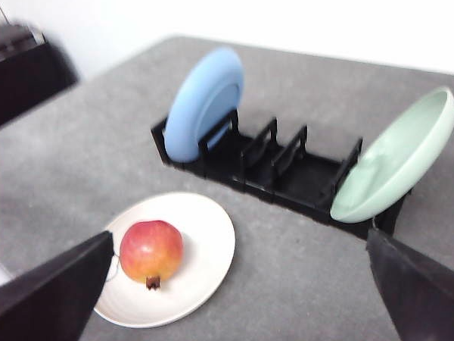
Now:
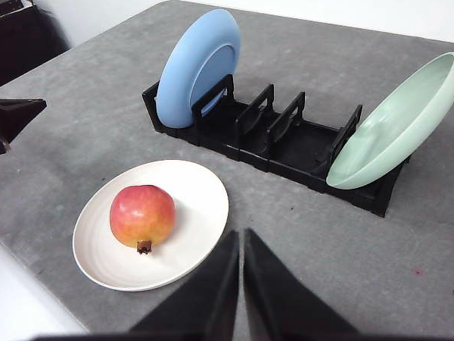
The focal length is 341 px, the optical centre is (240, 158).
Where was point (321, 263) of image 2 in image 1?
[328, 297]
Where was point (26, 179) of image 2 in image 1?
[38, 214]
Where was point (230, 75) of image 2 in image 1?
[235, 110]
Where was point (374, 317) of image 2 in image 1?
out of view
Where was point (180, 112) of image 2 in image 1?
[187, 147]
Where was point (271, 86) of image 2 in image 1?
[274, 120]
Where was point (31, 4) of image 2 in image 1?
[44, 41]
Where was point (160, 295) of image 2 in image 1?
[167, 332]
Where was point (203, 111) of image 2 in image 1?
[209, 146]
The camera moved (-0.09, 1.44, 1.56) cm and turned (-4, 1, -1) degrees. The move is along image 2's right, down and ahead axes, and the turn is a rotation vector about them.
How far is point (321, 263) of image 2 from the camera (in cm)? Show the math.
In image 1: (328, 297)
Lens distortion: small
Corrected for the turn = (328, 297) rotated by (4, -1, 1) degrees = (317, 271)
Parallax in y = 271 − 263 = 8 px, too small to triangulate
Depth ≈ 39.6 cm
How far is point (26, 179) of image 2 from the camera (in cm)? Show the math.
In image 1: (38, 214)
Lens distortion: small
Corrected for the turn = (38, 214) rotated by (4, -1, 1) degrees = (31, 187)
Parallax in y = 187 − 179 = 8 px, too small to triangulate
Depth ≈ 56.4 cm
